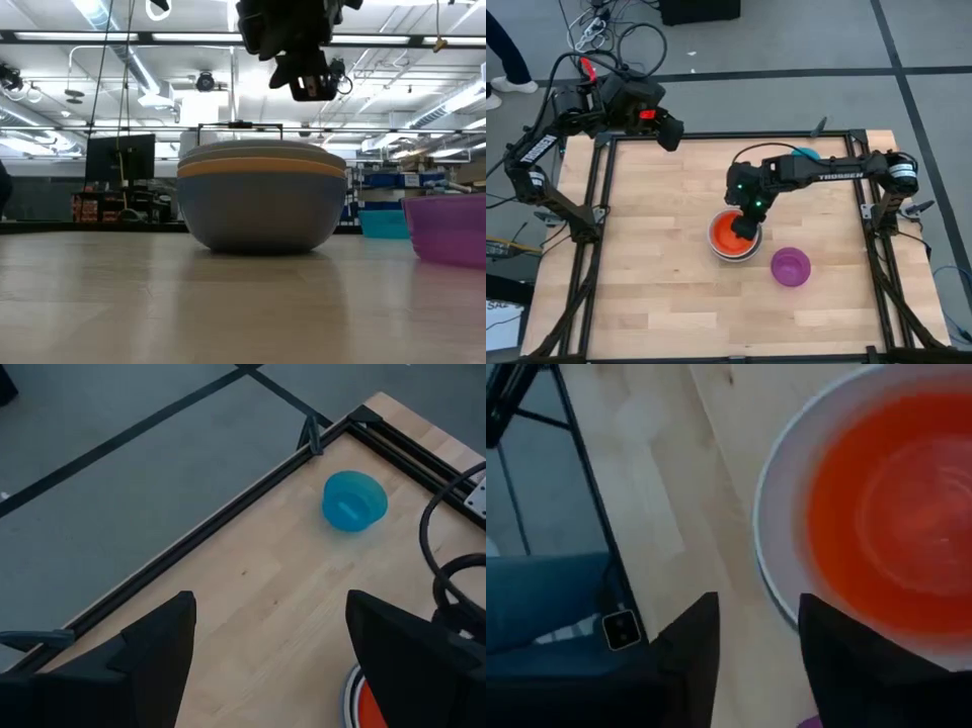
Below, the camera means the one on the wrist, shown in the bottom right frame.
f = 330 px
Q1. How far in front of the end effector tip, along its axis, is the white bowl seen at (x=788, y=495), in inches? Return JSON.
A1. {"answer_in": 4}

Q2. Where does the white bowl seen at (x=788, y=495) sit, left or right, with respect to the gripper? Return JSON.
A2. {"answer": "right"}

